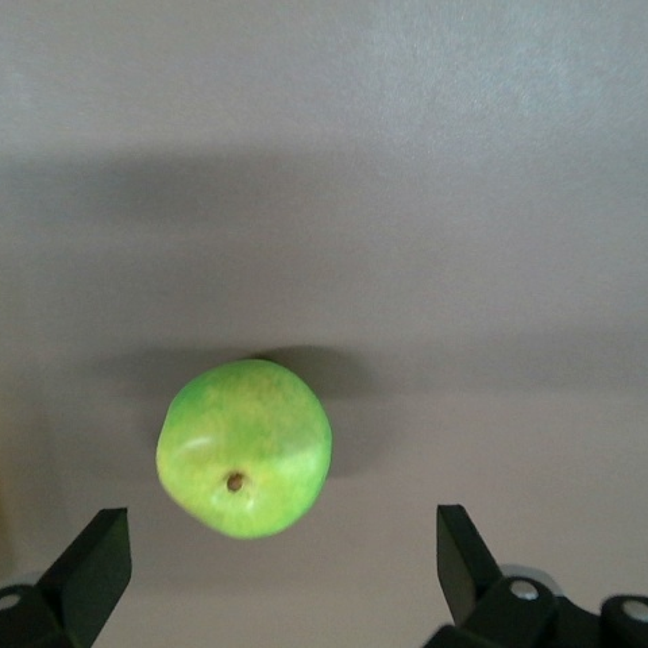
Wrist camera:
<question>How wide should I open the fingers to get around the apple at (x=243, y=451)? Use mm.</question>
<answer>about 78 millimetres</answer>
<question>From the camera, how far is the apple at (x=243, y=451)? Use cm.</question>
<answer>about 21.8 centimetres</answer>
